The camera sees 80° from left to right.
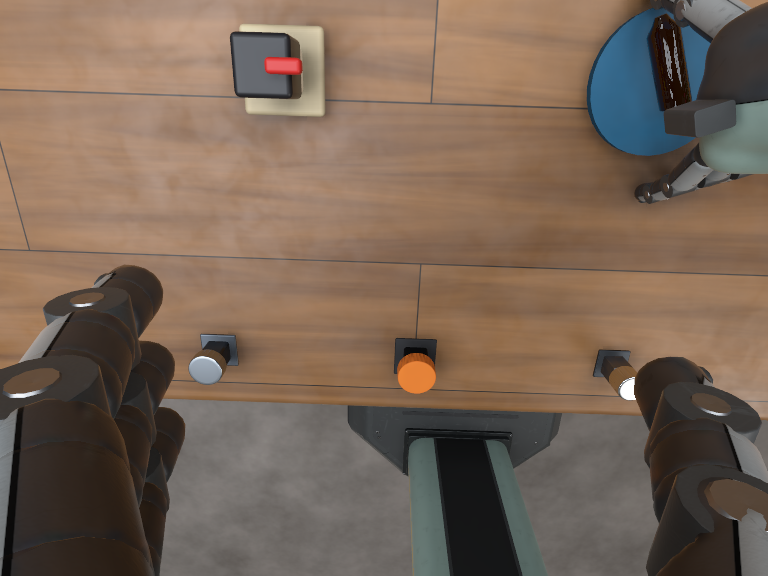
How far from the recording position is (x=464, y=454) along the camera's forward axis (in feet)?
3.328

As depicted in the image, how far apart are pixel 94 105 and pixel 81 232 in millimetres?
116

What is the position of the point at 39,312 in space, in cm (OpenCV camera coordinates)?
(-34.4, 2.4, 45.7)

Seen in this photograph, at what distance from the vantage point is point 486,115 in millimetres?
380

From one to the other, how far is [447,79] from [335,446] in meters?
1.260

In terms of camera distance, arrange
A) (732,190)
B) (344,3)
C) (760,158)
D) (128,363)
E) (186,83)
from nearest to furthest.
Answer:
(128,363), (760,158), (344,3), (186,83), (732,190)

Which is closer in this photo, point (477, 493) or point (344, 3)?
point (344, 3)

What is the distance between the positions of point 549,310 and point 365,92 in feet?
0.865

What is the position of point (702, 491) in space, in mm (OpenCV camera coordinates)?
(56, 36, 81)

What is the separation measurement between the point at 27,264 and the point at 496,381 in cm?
47.6

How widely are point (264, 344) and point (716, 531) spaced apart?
0.431 meters

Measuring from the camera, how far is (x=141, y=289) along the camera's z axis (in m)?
0.114

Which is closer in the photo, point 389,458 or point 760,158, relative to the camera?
point 760,158

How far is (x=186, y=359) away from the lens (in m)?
0.475

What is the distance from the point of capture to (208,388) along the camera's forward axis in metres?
0.488

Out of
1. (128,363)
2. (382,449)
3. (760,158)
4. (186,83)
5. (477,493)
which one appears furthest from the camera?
(382,449)

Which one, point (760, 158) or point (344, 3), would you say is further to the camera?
point (344, 3)

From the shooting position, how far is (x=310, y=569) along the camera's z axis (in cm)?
163.5

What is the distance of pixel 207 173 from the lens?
0.402 meters

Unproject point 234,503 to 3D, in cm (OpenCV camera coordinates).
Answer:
(-49.8, 71.7, 152.1)

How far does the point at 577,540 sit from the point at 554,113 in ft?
5.357

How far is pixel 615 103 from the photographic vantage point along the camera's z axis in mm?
367

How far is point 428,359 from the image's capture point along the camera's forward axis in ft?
1.430
